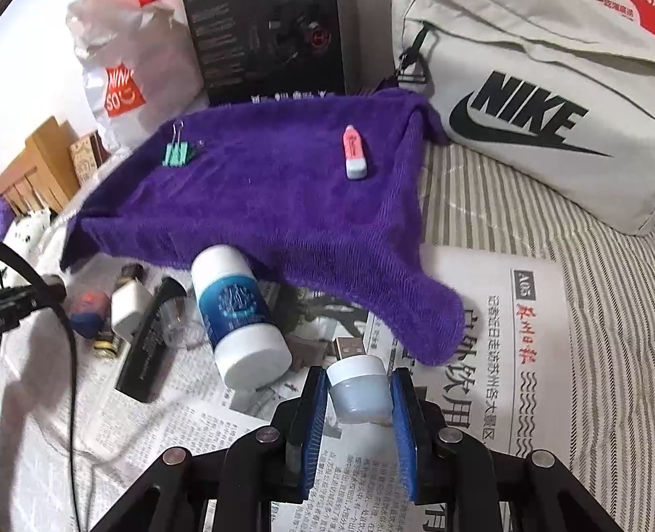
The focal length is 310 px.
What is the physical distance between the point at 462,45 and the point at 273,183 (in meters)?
0.203

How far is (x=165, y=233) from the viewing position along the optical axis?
0.190 meters

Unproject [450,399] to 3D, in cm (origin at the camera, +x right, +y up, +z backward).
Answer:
(5.7, -6.2, -12.7)

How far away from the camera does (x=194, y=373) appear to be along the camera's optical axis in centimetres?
15.7

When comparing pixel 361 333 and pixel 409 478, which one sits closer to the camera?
pixel 409 478

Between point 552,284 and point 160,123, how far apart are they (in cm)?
51.3

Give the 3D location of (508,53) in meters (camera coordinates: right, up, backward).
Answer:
(0.137, 0.178, -0.172)

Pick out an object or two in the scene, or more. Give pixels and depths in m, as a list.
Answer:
- blue-and-white bottle [235, 308]: 0.139 m
- pink eraser [354, 154]: 0.245 m
- small white USB light [356, 388]: 0.106 m
- Nike bag [563, 93]: 0.151 m

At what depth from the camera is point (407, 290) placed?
5.38 inches

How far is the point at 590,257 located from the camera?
165 millimetres

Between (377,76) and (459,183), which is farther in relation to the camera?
(377,76)

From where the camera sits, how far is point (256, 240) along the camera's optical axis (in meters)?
0.167

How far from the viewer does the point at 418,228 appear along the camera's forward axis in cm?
17.8

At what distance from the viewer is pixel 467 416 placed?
0.390 ft

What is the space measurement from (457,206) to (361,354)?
0.490ft

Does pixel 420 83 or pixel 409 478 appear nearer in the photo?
pixel 409 478

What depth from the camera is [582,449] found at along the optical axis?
92 mm

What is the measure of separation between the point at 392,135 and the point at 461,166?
0.069 metres
